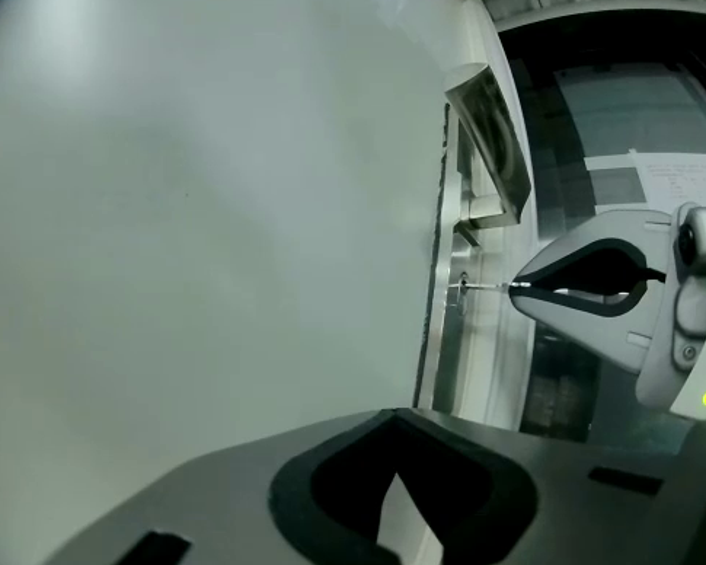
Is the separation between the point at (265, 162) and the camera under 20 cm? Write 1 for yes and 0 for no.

1

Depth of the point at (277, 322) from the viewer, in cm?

8.6 cm

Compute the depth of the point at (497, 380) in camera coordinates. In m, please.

0.183 m

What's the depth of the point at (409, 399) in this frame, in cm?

13.9 cm

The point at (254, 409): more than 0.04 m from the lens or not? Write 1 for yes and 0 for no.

1

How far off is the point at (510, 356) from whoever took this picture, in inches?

7.7 in

